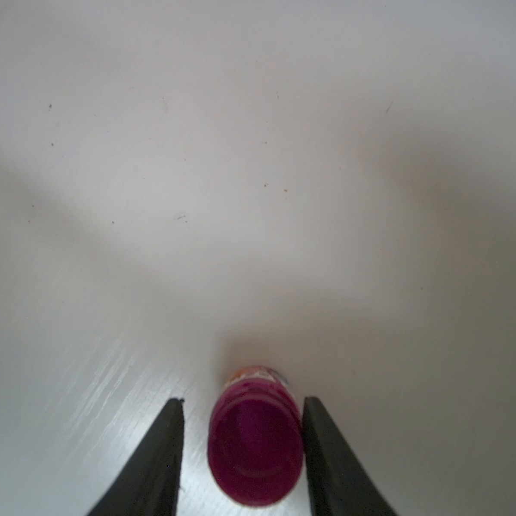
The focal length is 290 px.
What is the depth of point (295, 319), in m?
0.122
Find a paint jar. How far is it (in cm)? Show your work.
Position in the image: (261, 396)
Endpoints: (209, 436), (301, 436)
Span in pixels = 301 − 209 = 92 px
True span ≈ 2.9 cm
Depth = focal length × true span / span in pixels = 290 × 2.9 / 92 = 9.1 cm
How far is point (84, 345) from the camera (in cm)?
12.3
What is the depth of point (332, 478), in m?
0.068
